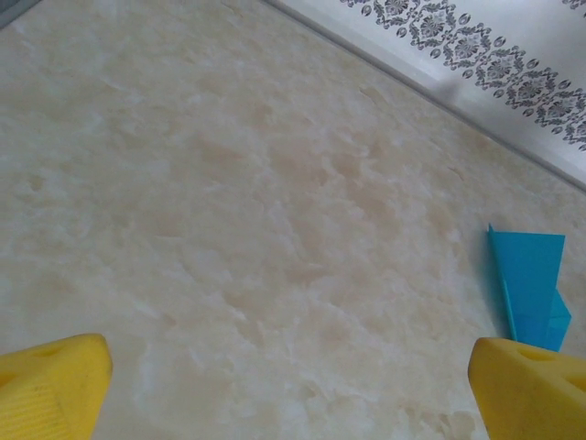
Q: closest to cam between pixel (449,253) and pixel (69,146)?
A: Pixel (69,146).
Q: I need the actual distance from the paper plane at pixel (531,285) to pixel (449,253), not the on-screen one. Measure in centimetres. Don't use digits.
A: Nine centimetres.
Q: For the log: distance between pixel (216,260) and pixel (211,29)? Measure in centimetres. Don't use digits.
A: Twenty-nine centimetres.
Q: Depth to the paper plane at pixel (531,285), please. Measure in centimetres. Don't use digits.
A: Thirty-nine centimetres.
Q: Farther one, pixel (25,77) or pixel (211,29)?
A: Pixel (211,29).
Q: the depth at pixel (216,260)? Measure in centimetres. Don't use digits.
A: Thirty centimetres.
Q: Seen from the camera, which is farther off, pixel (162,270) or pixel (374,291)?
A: Pixel (374,291).
